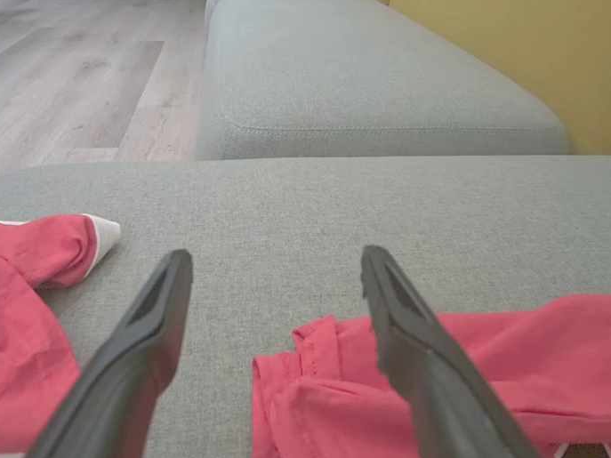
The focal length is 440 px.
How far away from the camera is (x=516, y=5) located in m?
0.85

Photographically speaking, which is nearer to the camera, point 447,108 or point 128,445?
point 128,445

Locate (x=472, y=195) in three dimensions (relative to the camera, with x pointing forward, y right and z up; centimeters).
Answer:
(38.6, 14.4, 2.9)

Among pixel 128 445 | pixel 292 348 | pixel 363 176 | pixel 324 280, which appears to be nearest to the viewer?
pixel 128 445

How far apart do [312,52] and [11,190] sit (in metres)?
0.55

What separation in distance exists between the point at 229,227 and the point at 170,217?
49 mm

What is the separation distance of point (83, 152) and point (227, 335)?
3.657ft

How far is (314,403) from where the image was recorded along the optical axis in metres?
0.17

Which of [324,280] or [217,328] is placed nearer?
[217,328]

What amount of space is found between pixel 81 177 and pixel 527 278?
38.0cm

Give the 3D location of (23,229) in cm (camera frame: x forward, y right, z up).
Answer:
(25.7, -17.6, 0.0)

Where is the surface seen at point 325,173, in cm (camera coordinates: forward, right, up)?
(42.1, 1.9, 5.3)

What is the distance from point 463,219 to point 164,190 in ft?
0.82

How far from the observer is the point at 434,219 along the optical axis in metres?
0.35

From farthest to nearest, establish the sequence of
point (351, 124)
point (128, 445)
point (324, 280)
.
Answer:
point (351, 124) > point (324, 280) > point (128, 445)

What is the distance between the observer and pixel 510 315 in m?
0.25

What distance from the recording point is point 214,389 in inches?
8.52

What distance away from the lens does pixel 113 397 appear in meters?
0.06

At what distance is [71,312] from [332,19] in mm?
964

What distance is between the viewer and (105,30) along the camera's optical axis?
2.28 m

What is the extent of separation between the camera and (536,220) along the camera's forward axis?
0.35 metres

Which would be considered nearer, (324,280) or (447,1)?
(324,280)

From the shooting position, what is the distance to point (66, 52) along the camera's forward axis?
193.5 cm
